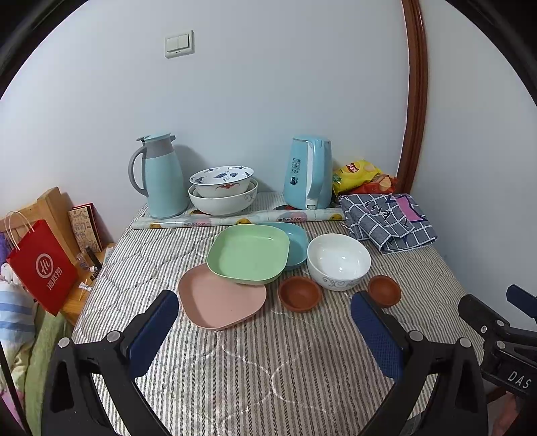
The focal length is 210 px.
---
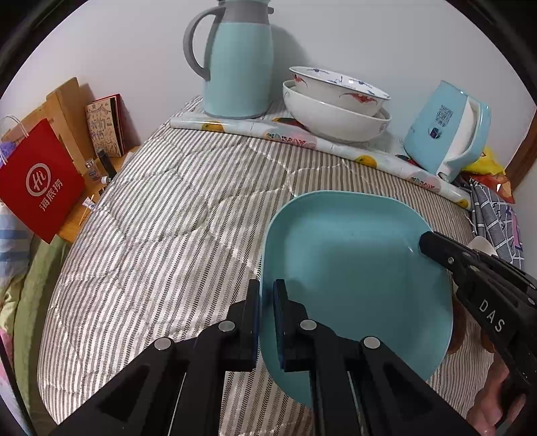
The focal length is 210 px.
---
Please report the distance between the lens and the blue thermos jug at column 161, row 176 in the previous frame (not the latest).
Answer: About 494 millimeters.
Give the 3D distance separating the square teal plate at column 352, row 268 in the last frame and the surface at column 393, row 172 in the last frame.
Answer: They're about 231 millimeters apart.
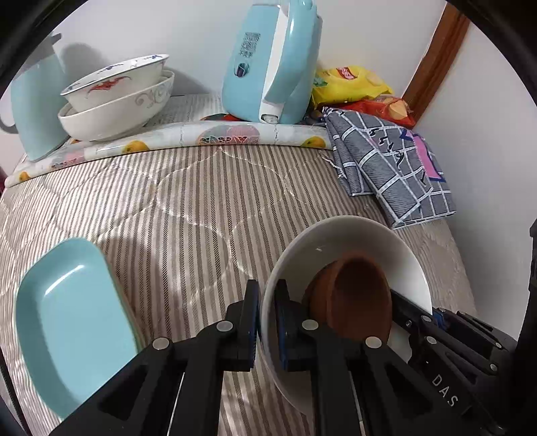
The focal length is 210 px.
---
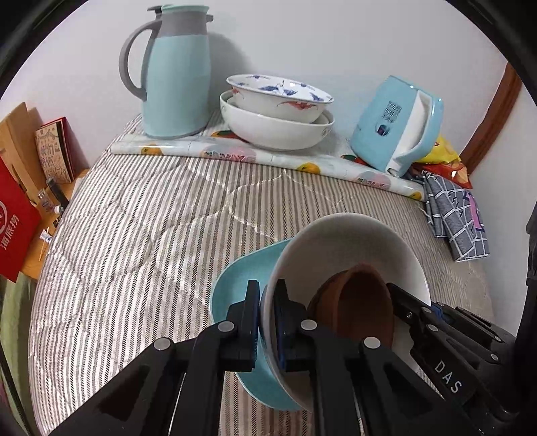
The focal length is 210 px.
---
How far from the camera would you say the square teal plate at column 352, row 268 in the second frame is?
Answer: 144 millimeters.
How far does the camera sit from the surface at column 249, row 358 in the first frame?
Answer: Its depth is about 263 millimeters.
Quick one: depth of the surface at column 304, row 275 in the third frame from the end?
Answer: About 138 millimeters.
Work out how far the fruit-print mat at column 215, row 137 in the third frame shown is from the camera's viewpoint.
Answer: The fruit-print mat at column 215, row 137 in the third frame shown sits about 234 millimeters away.
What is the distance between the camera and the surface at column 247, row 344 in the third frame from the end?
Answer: About 71 millimeters from the camera.
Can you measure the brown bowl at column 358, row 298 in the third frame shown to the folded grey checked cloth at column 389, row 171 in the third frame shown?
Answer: ~170 millimeters
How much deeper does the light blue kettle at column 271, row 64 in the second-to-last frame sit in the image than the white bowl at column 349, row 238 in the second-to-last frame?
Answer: It's 66 millimeters farther away.
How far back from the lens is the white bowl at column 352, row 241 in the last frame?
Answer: 132 millimeters from the camera.
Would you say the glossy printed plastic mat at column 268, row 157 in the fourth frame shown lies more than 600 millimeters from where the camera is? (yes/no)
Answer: No.
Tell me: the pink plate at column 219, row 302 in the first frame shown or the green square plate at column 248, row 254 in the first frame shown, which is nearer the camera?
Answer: Going with the pink plate.
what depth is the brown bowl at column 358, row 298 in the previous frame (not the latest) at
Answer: The camera is 125 millimeters from the brown bowl at column 358, row 298 in the previous frame (not the latest).
